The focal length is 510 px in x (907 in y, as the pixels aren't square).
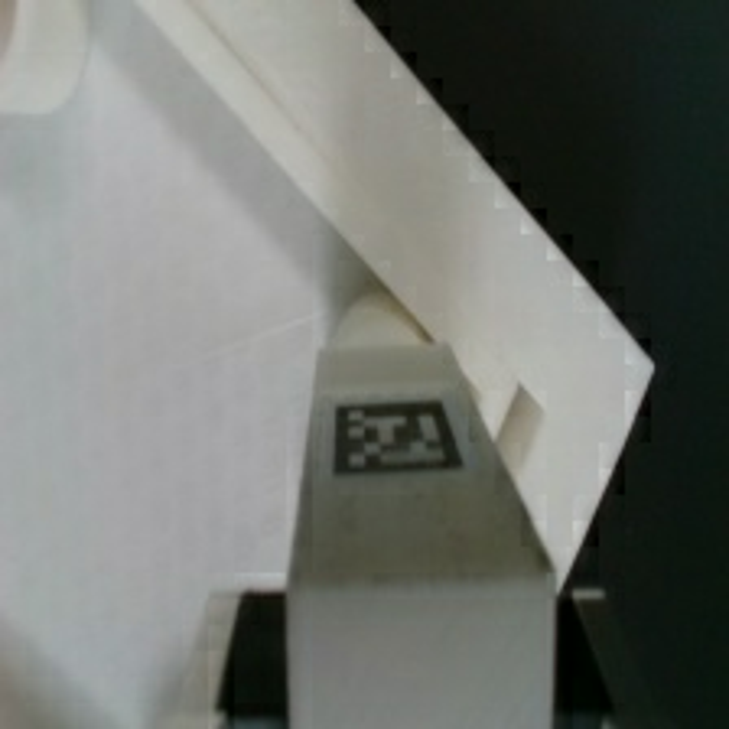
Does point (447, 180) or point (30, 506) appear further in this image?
point (30, 506)

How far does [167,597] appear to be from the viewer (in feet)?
0.54

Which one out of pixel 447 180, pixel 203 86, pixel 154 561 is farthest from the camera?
pixel 154 561

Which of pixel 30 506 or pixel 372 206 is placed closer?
pixel 372 206

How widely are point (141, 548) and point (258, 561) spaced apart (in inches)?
1.45

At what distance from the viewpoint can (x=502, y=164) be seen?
14.7cm

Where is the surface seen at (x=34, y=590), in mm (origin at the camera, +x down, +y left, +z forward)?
(42, 108, 166)

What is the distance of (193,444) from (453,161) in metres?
0.09

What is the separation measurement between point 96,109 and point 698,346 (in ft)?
0.58

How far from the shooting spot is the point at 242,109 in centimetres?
11.7

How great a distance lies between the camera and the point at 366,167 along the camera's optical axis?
0.12 m

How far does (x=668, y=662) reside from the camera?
16.8 cm

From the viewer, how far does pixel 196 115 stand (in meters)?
0.14

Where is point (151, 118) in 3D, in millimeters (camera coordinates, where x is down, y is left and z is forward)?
(-38, 61, 144)

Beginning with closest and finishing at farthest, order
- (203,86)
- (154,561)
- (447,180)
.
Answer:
(447,180), (203,86), (154,561)

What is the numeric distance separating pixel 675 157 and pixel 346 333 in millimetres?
97

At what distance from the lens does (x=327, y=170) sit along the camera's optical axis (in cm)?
11.9

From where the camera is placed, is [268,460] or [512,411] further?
[268,460]

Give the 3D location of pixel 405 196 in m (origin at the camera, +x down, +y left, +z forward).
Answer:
(-0.021, -0.008, 0.120)

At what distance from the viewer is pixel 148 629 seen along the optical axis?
0.17m

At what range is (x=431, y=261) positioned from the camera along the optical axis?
123mm

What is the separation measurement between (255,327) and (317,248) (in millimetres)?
23

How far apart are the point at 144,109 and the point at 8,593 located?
101mm
